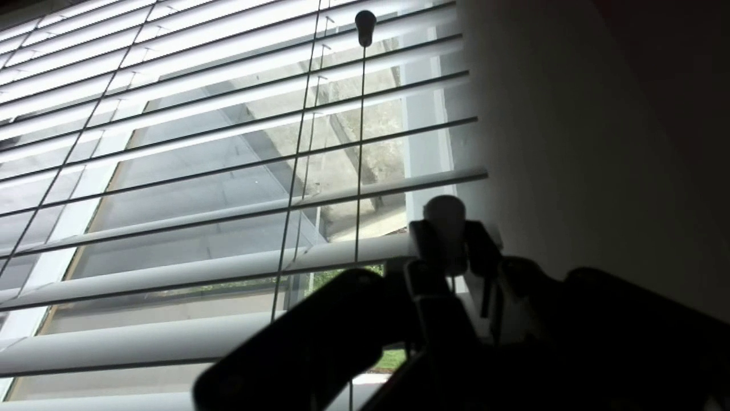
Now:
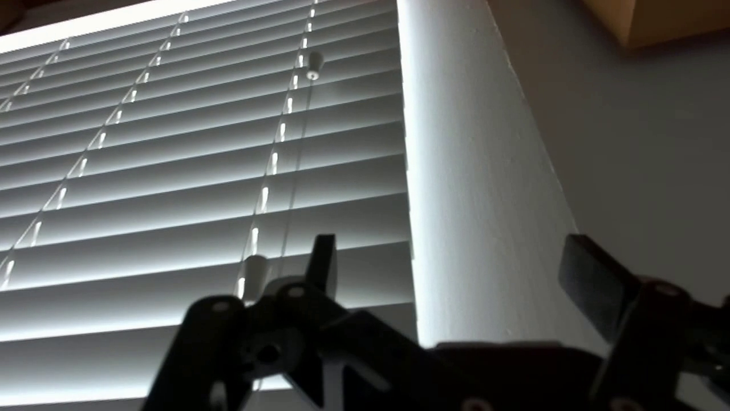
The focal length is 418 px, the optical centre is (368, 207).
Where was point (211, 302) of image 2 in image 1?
on the gripper
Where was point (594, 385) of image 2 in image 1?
on the gripper
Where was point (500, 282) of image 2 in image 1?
hidden
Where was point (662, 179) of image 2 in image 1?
out of view
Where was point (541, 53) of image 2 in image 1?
out of view
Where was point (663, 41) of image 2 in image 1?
out of view
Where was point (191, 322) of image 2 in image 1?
on the gripper
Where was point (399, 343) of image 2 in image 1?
on the gripper
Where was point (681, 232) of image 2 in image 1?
out of view
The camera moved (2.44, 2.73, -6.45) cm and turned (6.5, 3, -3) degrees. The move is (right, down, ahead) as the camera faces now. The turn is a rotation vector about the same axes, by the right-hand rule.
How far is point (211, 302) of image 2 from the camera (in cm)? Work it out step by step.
In image 1: it moves with the camera, so can't triangulate
Depth: about 10.7 cm
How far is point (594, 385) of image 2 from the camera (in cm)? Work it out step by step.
In image 1: it moves with the camera, so can't triangulate
Depth: about 7.4 cm
